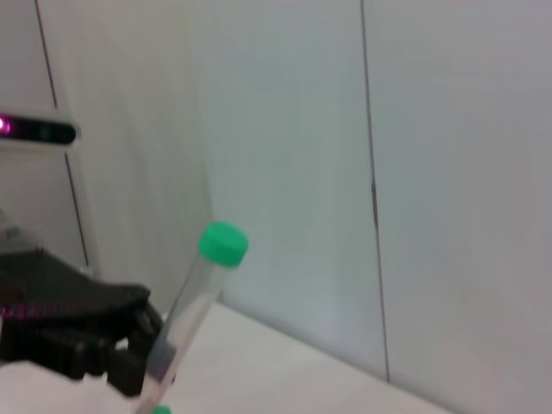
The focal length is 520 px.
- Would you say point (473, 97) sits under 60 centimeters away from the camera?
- yes
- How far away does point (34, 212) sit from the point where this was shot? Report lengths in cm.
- 188.2 centimeters
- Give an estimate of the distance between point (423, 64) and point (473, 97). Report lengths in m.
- 0.060 meters
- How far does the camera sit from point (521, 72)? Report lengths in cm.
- 40.4 centimeters
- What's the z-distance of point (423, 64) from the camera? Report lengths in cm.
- 47.4 centimeters
